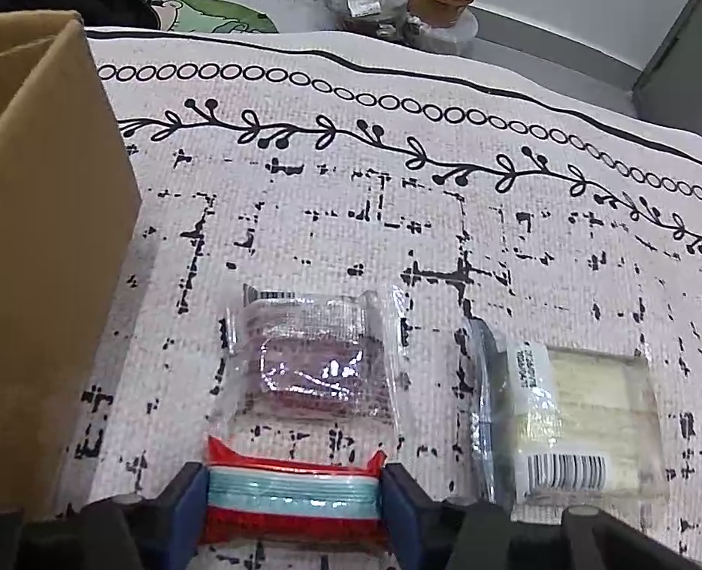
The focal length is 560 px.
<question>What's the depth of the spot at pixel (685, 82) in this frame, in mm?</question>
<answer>about 1031 mm</answer>
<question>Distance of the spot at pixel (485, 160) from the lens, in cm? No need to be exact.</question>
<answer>about 24 cm</answer>
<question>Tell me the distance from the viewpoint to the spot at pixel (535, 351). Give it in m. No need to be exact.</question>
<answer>about 0.17 m</answer>
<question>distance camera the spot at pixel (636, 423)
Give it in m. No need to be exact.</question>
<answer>about 0.17 m</answer>
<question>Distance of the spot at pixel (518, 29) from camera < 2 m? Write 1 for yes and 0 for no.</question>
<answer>1</answer>
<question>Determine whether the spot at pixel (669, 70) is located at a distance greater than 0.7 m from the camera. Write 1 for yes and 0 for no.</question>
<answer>1</answer>
